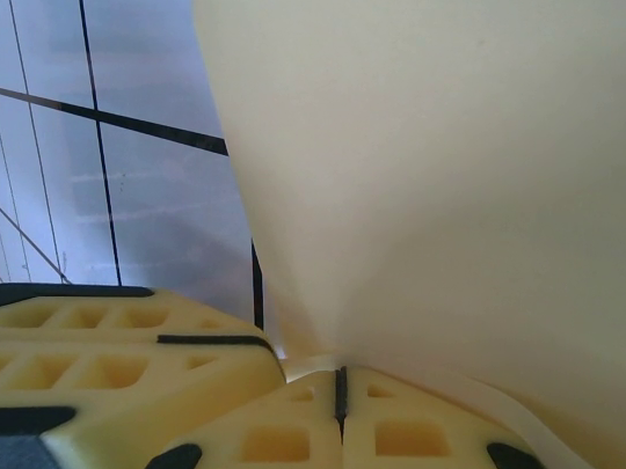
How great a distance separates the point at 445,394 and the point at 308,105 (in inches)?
2.24

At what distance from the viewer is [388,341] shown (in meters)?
0.08

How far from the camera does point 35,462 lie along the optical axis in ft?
0.22

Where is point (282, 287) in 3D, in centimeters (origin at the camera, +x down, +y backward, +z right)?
(1.2, -10.5, -0.7)

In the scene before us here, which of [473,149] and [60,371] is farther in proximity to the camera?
[60,371]

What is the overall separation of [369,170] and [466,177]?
0.02 metres

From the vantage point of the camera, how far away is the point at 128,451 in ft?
0.23

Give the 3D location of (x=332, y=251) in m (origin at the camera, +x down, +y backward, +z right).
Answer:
(0.003, -0.090, 0.004)

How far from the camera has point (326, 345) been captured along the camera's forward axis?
0.10 meters

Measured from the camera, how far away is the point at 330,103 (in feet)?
0.27

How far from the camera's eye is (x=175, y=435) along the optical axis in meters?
0.08

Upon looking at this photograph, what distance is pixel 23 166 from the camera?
285 millimetres

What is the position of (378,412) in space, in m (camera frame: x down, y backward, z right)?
(0.028, -0.071, 0.010)

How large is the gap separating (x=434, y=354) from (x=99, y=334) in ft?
0.21

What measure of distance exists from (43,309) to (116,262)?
0.09 meters

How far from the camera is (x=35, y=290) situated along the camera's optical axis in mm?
110

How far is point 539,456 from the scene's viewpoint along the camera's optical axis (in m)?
0.06

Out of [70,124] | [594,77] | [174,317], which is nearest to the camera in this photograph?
[594,77]

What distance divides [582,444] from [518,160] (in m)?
0.04

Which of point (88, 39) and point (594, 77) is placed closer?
point (594, 77)

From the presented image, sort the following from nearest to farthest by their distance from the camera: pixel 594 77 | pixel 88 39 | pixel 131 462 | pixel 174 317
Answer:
pixel 594 77
pixel 131 462
pixel 174 317
pixel 88 39

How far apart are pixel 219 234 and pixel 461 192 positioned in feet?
0.24

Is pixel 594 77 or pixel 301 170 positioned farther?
pixel 301 170
